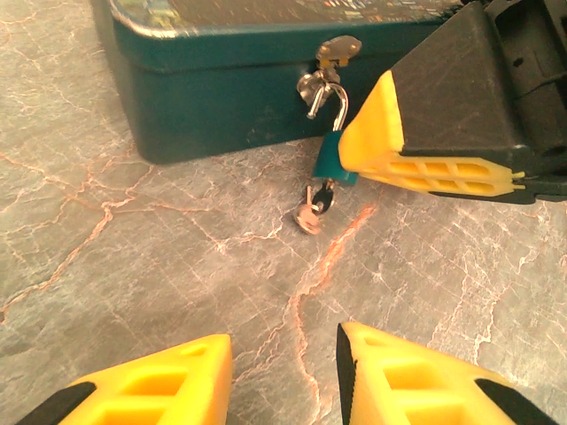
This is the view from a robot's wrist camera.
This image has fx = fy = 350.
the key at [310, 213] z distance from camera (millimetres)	173
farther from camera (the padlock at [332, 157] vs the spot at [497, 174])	padlock at [332, 157]
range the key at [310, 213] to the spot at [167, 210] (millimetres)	68
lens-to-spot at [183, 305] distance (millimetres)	143
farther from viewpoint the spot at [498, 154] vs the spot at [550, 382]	spot at [550, 382]
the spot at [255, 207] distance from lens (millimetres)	175
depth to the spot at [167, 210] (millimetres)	162
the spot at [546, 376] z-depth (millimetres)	170
